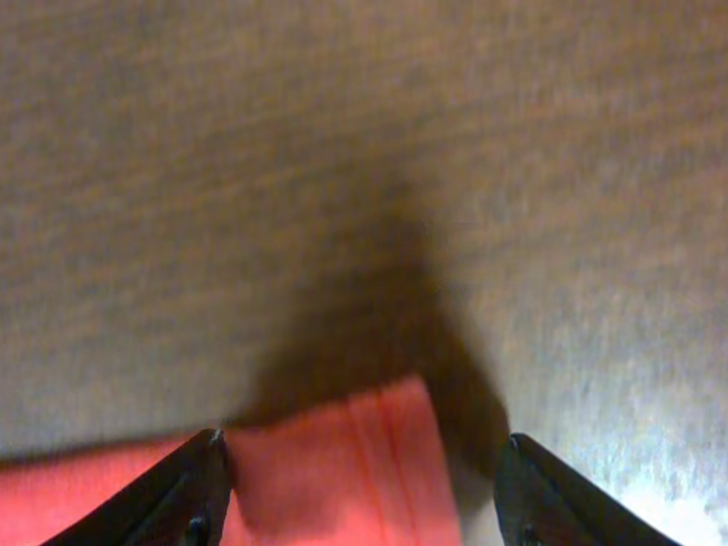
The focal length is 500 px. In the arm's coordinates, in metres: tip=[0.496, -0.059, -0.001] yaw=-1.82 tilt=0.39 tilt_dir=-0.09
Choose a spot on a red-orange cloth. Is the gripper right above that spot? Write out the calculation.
Red-orange cloth: at (344, 490)
Spot straight below the gripper: (362, 446)
Offset right in the picture ~ -0.004 m
Offset up in the picture ~ -0.009 m
Picture right, in the arm's axes = (cos(yaw), sin(yaw)) = (cos(-1.82), sin(-1.82)) = (-0.247, -0.969)
Picture up, in the arm's axes = (-sin(yaw), cos(yaw)) = (0.969, -0.247)
Move = offset right * picture right + offset up * picture up = -0.004 * (-0.247, -0.969) + (-0.009) * (0.969, -0.247) = (-0.008, 0.006) m
Target = tip + move = (0.496, -0.059) + (-0.008, 0.006) = (0.488, -0.053) m
Length of the move = sqrt((-0.008)**2 + 0.006**2) = 0.010 m
Lined up (within 0.02 m)? 0.010 < 0.02, so yes
